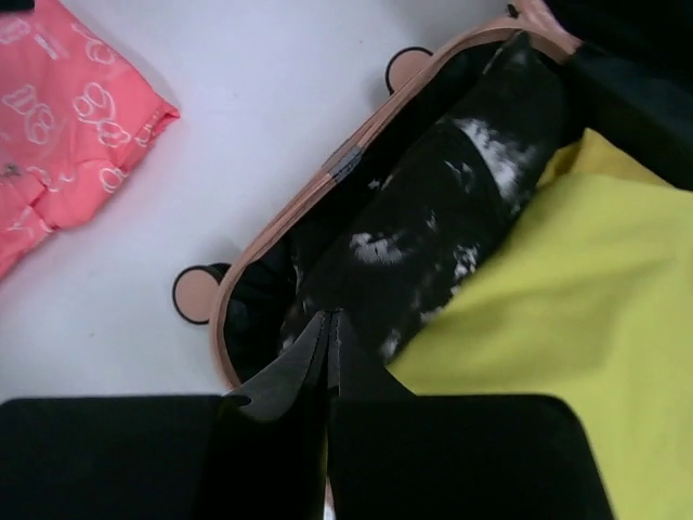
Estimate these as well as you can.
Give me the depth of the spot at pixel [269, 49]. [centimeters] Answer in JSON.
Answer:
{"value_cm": 47.6}
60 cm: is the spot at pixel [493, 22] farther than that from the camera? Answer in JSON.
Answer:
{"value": false}
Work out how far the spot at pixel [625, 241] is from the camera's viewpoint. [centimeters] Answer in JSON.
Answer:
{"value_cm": 25.6}
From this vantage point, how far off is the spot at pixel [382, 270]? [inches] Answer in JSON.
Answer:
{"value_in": 10.2}
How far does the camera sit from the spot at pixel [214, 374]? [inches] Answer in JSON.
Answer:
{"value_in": 16.5}
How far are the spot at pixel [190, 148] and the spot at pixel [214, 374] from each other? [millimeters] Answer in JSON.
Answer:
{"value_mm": 239}
